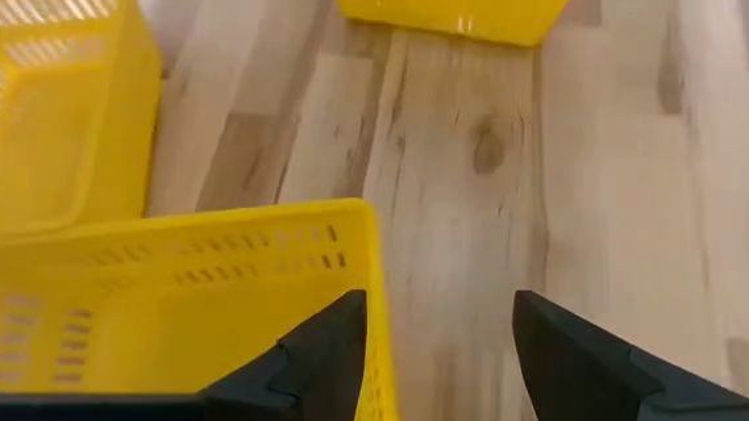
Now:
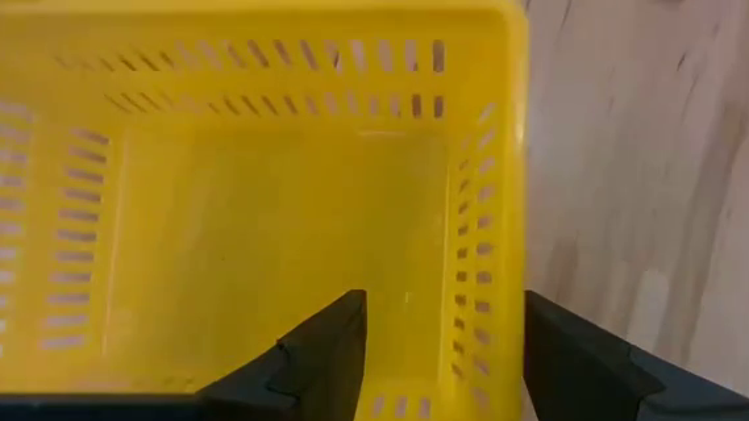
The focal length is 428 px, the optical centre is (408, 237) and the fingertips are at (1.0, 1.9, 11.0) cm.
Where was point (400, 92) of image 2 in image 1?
[313, 255]
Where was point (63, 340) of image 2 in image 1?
out of view
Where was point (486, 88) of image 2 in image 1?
[366, 248]
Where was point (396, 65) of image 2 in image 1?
[306, 241]
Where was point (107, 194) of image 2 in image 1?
[91, 346]
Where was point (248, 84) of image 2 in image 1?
[205, 262]
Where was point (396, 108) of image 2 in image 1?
[313, 264]
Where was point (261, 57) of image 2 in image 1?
[214, 246]
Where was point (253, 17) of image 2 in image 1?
[210, 225]
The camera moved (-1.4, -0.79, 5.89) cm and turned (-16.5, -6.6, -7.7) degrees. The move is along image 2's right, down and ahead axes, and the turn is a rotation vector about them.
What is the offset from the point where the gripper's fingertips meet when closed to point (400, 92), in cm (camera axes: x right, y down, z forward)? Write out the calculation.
In image 1: (313, 255)
Lens distortion: small, but there's too little parallax to triangulate reliably
Depth by eye ~ 13.5 cm
Right of the camera = (x - centre x) * depth / focal length = (400 - 408) * 13.5 / 428 = -0.3 cm
Down from the camera = (y - centre y) * depth / focal length = (92 - 237) * 13.5 / 428 = -4.6 cm
From the fingertips = (right, down, depth) - fingertips = (-0.3, -4.6, 13.5) - (1.0, 1.9, 11.0) = (-1.3, -6.5, 2.5) cm
Between the fingers? no
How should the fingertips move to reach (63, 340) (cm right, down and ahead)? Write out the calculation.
In image 1: out of view, so can't triangulate
Depth by eye ~ 14.9 cm
Right of the camera ~ -12.2 cm
Down from the camera ~ 3.6 cm
From the fingertips = (right, down, depth) - fingertips = (-12.2, 3.6, 14.9) - (1.0, 1.9, 11.0) = (-13.2, 1.7, 3.9) cm
Between the fingers? no
